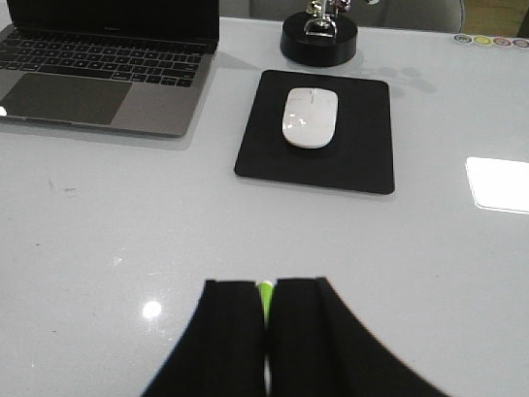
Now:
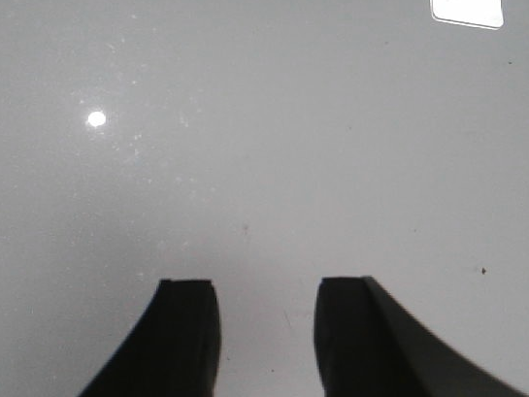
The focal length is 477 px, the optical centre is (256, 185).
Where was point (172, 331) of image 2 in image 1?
on the gripper
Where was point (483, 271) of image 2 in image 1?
out of view
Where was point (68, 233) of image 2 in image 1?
out of view
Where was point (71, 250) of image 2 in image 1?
out of view
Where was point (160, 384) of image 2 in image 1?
on the gripper
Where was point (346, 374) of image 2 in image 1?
on the gripper
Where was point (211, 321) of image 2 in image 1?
on the gripper
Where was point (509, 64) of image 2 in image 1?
out of view
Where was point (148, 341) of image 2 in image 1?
on the gripper
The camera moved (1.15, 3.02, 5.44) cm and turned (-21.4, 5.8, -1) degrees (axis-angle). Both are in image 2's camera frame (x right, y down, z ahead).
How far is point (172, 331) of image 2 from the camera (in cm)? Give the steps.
In image 1: it moves with the camera, so can't triangulate
Estimated depth ≈ 8.9 cm
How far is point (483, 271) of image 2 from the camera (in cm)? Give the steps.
In image 1: out of view, so can't triangulate
Estimated depth ≈ 30.0 cm
